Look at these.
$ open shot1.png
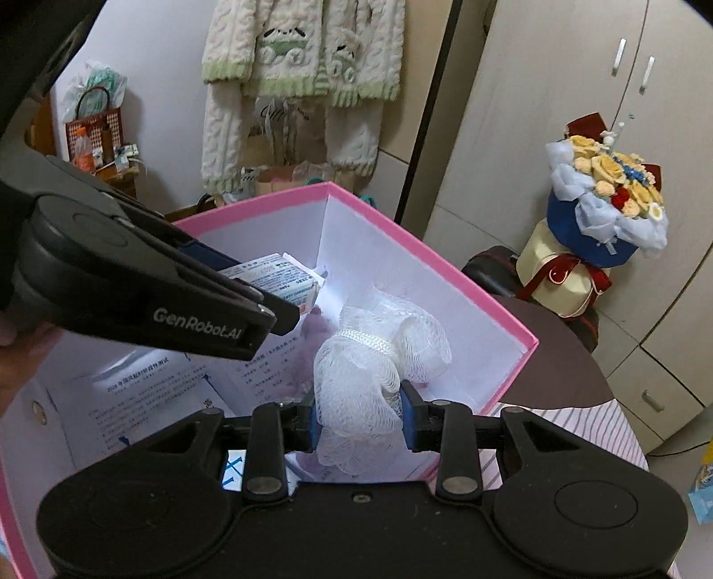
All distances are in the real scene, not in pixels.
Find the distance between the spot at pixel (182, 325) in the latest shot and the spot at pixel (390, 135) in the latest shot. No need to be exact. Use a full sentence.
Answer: The direct distance between the spot at pixel (182, 325) in the latest shot and the spot at pixel (390, 135) in the latest shot works out to 1.12 m.
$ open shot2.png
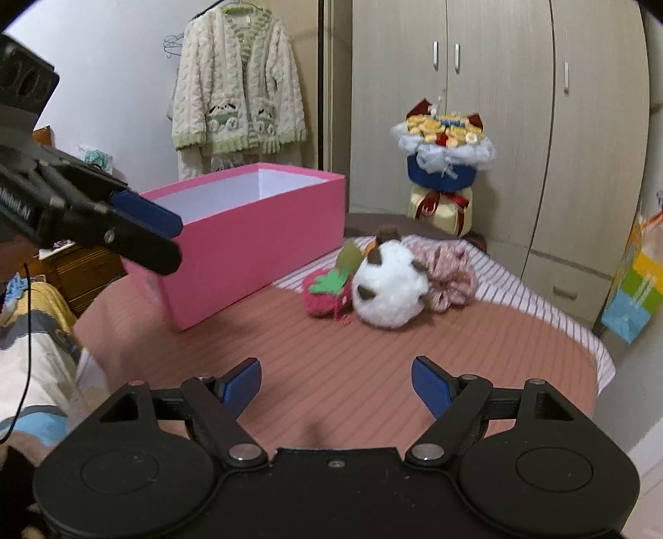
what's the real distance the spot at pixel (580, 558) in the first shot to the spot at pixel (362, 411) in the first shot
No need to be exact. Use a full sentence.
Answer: The spot at pixel (580, 558) in the first shot and the spot at pixel (362, 411) in the first shot are 0.09 m apart.
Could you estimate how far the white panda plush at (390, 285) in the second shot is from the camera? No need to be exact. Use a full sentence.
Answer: The z-distance from the camera to the white panda plush at (390, 285) in the second shot is 0.28 m.
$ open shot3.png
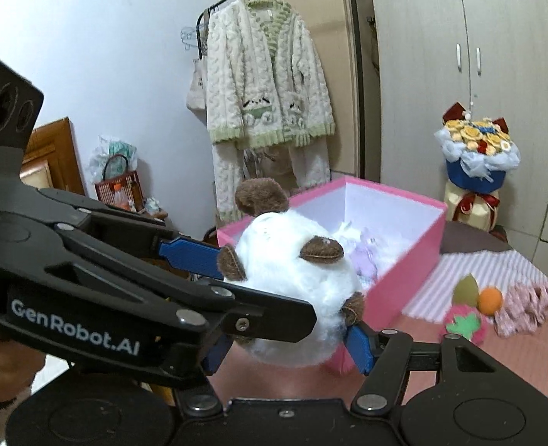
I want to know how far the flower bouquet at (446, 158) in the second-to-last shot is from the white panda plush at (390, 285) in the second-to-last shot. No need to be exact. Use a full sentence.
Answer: The segment joining the flower bouquet at (446, 158) in the second-to-last shot and the white panda plush at (390, 285) in the second-to-last shot has a length of 0.55 m.
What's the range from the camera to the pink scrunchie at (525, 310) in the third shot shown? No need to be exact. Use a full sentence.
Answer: The depth at the pink scrunchie at (525, 310) in the third shot shown is 0.26 m.
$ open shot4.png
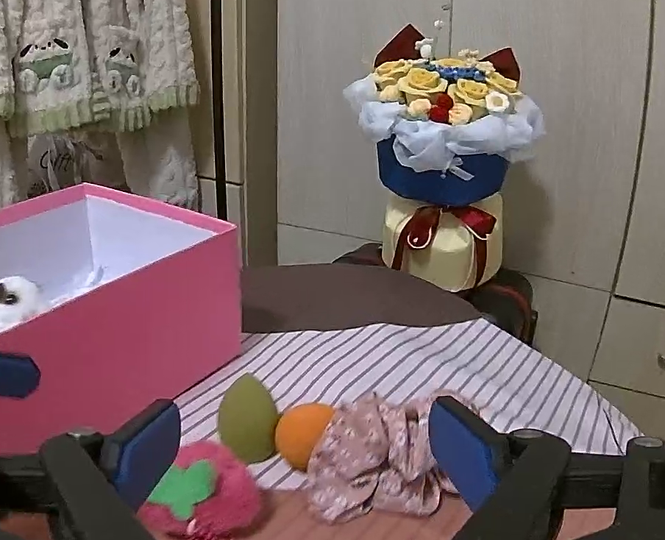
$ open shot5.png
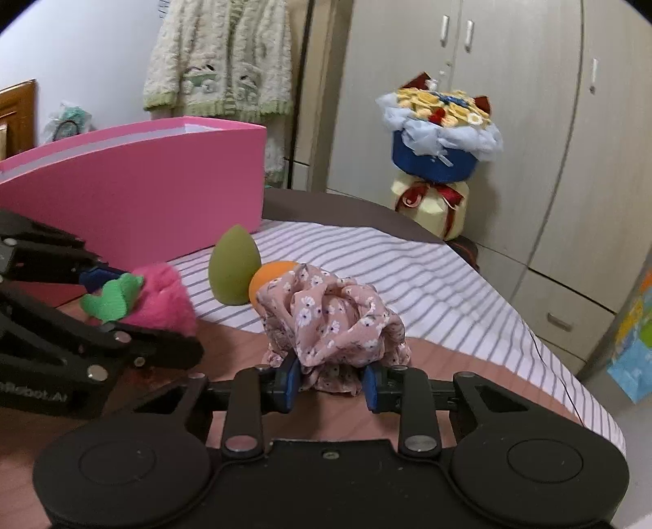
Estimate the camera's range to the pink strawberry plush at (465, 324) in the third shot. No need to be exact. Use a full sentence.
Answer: The photo places the pink strawberry plush at (465, 324) in the third shot at a depth of 0.26 m.
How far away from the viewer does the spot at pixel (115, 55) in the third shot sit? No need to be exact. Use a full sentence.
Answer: The camera is separated from the spot at pixel (115, 55) in the third shot by 1.11 m.
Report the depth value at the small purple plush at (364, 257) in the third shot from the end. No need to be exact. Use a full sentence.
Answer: The depth at the small purple plush at (364, 257) in the third shot from the end is 0.42 m.
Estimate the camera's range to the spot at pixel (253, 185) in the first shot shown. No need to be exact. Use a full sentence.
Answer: The depth of the spot at pixel (253, 185) in the first shot shown is 1.01 m.
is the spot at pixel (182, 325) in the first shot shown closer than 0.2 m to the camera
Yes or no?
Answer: Yes.
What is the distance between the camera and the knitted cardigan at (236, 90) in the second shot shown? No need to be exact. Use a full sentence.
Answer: The camera sees the knitted cardigan at (236, 90) in the second shot shown at a depth of 0.93 m.
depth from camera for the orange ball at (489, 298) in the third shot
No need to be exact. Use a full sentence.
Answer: The estimated depth of the orange ball at (489, 298) in the third shot from the camera is 0.30 m.
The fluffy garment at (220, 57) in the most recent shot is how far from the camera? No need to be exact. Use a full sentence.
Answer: The estimated depth of the fluffy garment at (220, 57) in the most recent shot from the camera is 0.76 m.
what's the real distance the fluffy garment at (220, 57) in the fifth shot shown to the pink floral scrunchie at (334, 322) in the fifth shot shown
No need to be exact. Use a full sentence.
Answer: The pink floral scrunchie at (334, 322) in the fifth shot shown lies at a distance from the fluffy garment at (220, 57) in the fifth shot shown of about 1.09 m.
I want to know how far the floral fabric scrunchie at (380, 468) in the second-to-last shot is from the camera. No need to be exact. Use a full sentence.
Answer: The depth at the floral fabric scrunchie at (380, 468) in the second-to-last shot is 0.29 m.
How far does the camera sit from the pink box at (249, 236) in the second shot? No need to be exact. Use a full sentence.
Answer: The distance between the lens and the pink box at (249, 236) in the second shot is 0.33 m.
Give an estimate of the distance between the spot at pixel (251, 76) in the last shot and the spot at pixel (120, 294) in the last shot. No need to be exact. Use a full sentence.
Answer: The Euclidean distance from the spot at pixel (251, 76) in the last shot to the spot at pixel (120, 294) in the last shot measures 1.12 m.
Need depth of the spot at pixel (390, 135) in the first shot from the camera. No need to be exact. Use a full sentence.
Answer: Seen from the camera, the spot at pixel (390, 135) in the first shot lies at a depth of 1.00 m.
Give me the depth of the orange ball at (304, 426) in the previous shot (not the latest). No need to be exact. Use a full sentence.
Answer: The photo places the orange ball at (304, 426) in the previous shot (not the latest) at a depth of 0.32 m.
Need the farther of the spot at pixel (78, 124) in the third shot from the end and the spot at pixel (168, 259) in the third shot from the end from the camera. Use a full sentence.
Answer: Between the spot at pixel (78, 124) in the third shot from the end and the spot at pixel (168, 259) in the third shot from the end, the object deeper in the scene is the spot at pixel (78, 124) in the third shot from the end.
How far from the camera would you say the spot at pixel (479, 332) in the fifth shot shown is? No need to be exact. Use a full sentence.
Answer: The photo places the spot at pixel (479, 332) in the fifth shot shown at a depth of 0.22 m.
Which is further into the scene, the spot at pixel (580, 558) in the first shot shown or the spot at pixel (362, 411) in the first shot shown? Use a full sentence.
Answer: Of the spot at pixel (580, 558) in the first shot shown and the spot at pixel (362, 411) in the first shot shown, the one farther from the camera is the spot at pixel (362, 411) in the first shot shown.
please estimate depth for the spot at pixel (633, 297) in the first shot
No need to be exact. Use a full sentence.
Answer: The camera is separated from the spot at pixel (633, 297) in the first shot by 0.62 m.
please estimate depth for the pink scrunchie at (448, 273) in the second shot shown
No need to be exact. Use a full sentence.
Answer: The z-distance from the camera to the pink scrunchie at (448, 273) in the second shot shown is 0.31 m.
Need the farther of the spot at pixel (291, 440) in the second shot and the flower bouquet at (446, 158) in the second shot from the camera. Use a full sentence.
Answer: In terms of distance to the camera, between the spot at pixel (291, 440) in the second shot and the flower bouquet at (446, 158) in the second shot the larger belongs to the flower bouquet at (446, 158) in the second shot.
